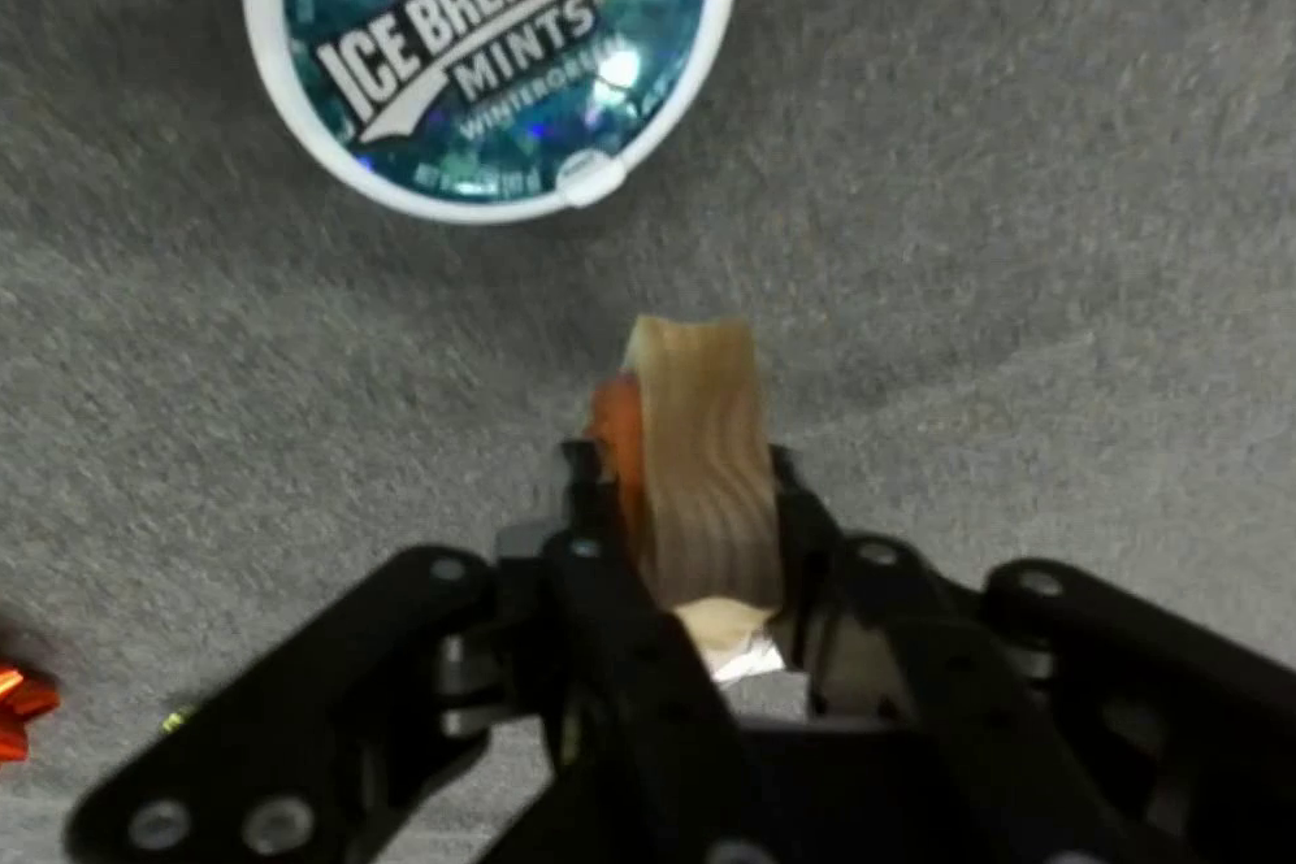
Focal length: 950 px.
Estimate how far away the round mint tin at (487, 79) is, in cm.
16.2
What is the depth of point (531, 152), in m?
0.171
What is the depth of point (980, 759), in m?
0.083
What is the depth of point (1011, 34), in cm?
19.1
